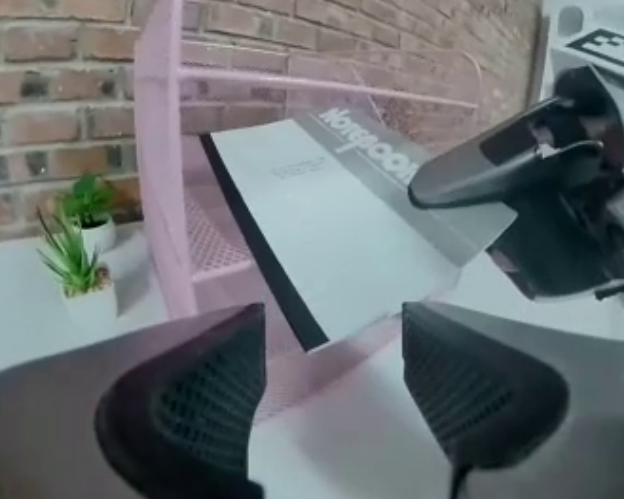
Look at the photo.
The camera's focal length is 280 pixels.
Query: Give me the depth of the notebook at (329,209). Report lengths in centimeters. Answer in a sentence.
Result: The notebook at (329,209) sits 15.1 centimeters from the camera.
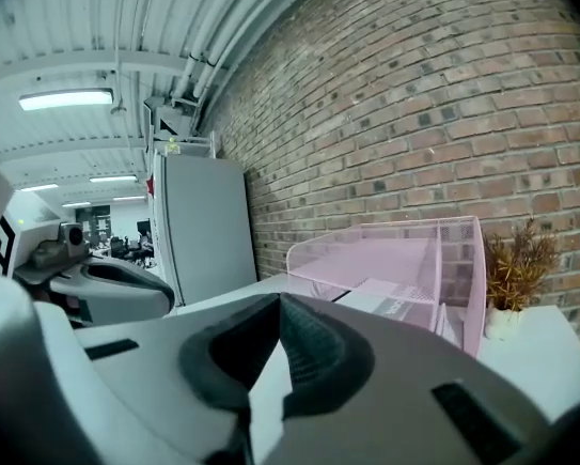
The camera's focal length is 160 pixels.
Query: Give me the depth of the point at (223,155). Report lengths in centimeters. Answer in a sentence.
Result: The point at (223,155) sits 134.2 centimeters from the camera.
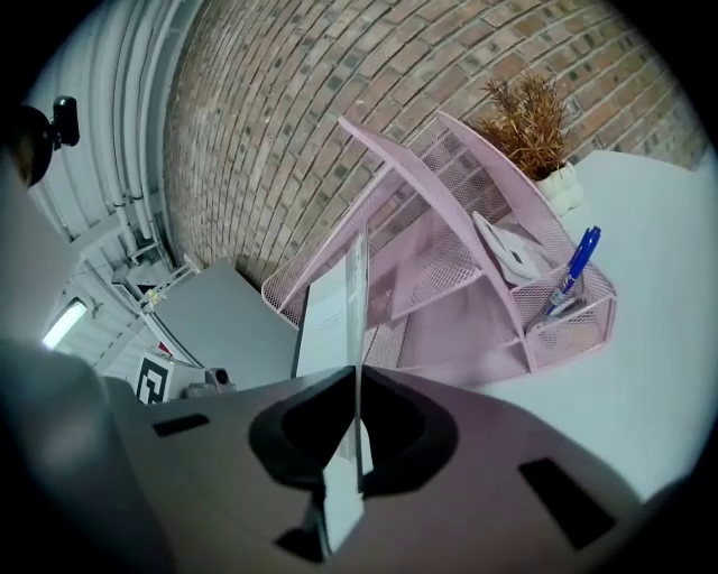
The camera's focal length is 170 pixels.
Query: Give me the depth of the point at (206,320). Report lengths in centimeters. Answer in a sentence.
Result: The point at (206,320) sits 64.8 centimeters from the camera.
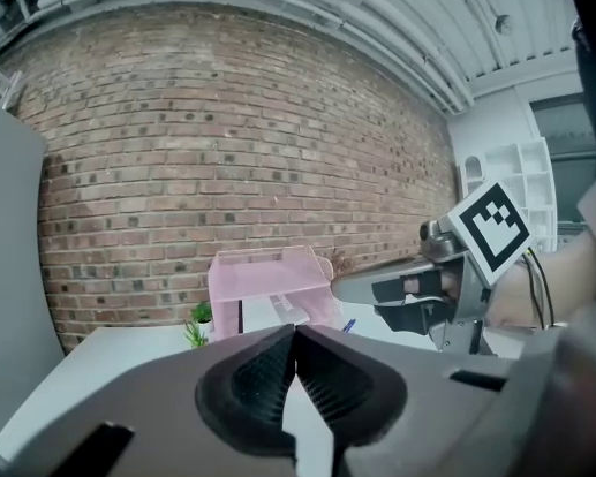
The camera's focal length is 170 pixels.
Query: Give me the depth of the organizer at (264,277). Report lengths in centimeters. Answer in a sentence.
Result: The organizer at (264,277) sits 39.7 centimeters from the camera.
